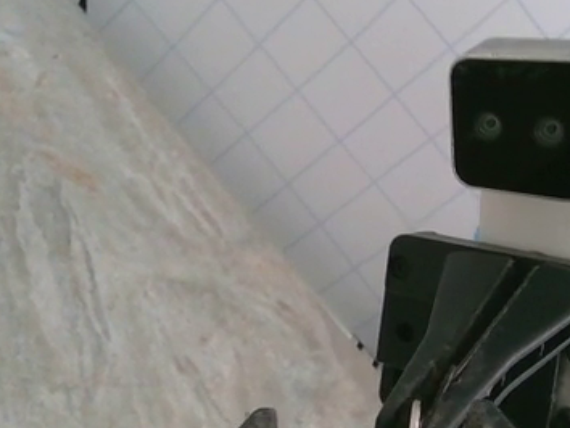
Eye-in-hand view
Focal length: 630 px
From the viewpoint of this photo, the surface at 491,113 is 18 centimeters away.
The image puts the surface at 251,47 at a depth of 76 centimeters.
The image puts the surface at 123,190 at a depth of 60 centimeters.
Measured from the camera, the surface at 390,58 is 70 centimeters away.
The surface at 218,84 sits 79 centimeters from the camera.
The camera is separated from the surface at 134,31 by 81 centimeters.
